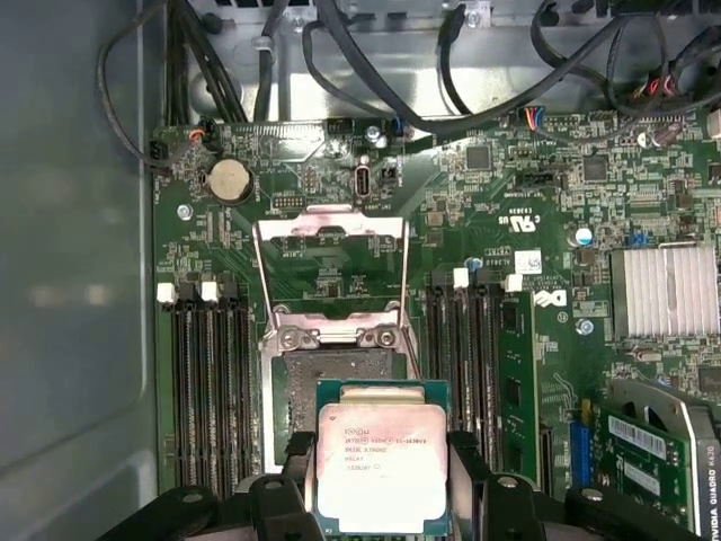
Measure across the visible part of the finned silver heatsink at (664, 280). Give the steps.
Actual size ≈ 4.1 cm
Edges: (663, 248), (667, 335)
Size in pixels = √((667 - 663)² + (335 - 248)²) = 87 px
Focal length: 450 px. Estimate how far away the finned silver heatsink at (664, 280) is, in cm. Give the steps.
Depth = focal length · actual size / size in pixels = 450 · 4.1 / 87 = 21.2 cm
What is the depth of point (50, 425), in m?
0.149
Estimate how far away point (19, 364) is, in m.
0.136
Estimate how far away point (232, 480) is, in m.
0.216
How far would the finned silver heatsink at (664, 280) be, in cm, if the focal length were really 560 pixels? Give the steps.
Depth = focal length · actual size / size in pixels = 560 · 4.1 / 87 = 26.4 cm
